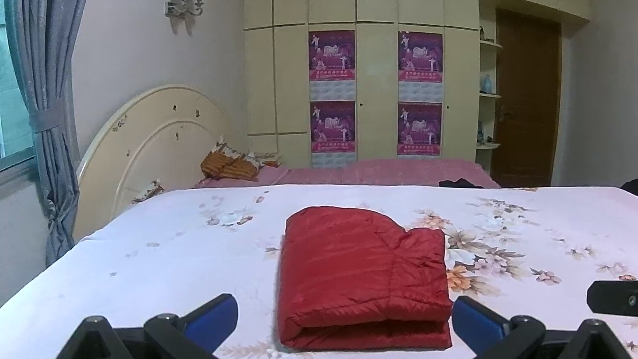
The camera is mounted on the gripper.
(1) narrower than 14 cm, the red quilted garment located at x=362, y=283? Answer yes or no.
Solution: No.
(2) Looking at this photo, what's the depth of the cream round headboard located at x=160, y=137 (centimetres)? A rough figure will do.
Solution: 146
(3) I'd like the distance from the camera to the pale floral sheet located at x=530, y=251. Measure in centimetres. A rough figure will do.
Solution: 61
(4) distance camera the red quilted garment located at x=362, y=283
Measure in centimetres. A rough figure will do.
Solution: 41
